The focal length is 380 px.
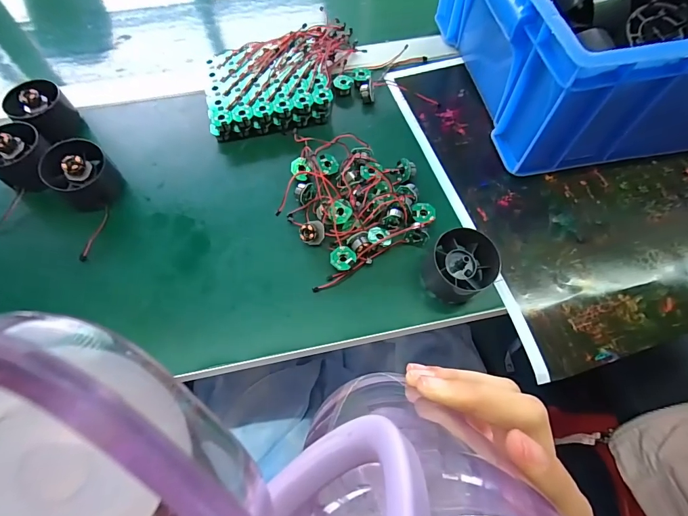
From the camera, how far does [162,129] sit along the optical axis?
1.285 feet

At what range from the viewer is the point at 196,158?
1.242 feet

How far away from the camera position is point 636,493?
0.48m

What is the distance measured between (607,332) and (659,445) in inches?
10.97

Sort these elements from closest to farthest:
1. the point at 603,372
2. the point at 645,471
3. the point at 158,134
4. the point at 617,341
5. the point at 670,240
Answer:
the point at 617,341, the point at 670,240, the point at 158,134, the point at 645,471, the point at 603,372

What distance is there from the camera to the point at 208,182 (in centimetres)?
36.4

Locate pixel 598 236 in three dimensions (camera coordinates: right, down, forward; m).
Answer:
(0.224, -0.019, 0.334)

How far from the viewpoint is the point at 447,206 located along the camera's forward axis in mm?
351

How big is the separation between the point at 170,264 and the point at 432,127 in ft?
0.93

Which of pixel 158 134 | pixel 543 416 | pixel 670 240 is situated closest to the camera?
pixel 543 416

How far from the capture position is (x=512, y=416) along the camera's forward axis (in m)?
0.15

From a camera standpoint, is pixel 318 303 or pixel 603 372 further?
pixel 603 372

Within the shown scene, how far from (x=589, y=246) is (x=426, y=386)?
0.26 meters

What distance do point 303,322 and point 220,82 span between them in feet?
0.85

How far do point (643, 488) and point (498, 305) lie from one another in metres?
0.38

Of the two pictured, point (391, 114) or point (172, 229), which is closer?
point (172, 229)

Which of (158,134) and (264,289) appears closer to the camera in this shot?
(264,289)

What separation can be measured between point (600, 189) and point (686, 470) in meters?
0.33

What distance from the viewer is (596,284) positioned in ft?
1.03

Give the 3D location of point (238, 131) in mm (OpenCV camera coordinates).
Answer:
(-105, -126, 378)

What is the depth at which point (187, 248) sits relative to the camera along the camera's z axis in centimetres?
33.0

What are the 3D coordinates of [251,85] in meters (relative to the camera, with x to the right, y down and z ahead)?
(-0.093, -0.173, 0.382)

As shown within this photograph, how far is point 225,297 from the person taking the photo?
1.011 ft
